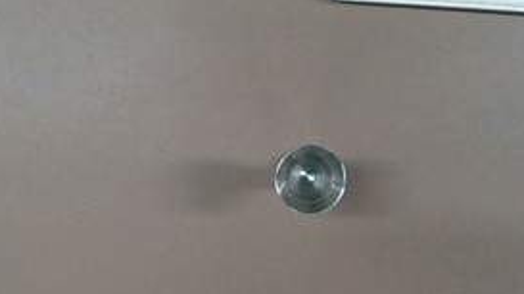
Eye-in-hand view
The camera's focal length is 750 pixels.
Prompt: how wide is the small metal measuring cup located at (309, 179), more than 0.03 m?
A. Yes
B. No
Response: A

